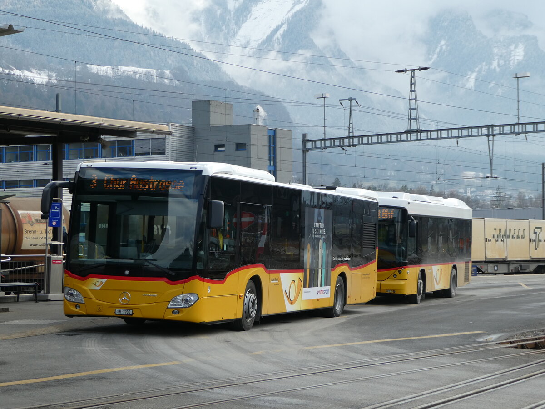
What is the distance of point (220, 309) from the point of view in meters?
13.1

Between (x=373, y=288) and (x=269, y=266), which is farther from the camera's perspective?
(x=373, y=288)

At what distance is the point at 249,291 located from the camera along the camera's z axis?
14258mm

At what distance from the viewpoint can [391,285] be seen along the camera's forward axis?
2258cm

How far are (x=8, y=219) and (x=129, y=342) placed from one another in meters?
14.0

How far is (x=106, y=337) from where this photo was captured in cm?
1260

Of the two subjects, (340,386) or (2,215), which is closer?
(340,386)

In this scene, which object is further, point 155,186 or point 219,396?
point 155,186

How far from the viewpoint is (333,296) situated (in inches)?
711

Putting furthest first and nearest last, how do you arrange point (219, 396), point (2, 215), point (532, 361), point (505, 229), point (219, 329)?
point (505, 229), point (2, 215), point (219, 329), point (532, 361), point (219, 396)

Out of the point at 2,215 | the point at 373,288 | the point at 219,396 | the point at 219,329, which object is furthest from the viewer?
the point at 2,215

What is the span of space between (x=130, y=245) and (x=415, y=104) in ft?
103

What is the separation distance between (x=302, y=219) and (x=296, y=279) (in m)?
1.25

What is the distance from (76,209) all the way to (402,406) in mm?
7382

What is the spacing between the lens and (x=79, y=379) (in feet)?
28.2

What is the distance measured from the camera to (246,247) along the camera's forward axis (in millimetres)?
14078

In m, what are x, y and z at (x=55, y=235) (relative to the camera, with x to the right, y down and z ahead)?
(-5.81, 0.83, 21.30)

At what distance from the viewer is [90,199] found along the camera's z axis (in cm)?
1320

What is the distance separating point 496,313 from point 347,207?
4.72m

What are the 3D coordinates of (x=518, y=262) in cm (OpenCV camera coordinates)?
(1547, 364, 5003)

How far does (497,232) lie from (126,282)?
3870cm

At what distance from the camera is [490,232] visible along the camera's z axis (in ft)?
155

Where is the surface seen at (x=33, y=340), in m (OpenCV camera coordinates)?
(-3.61, 2.06, 12.04)
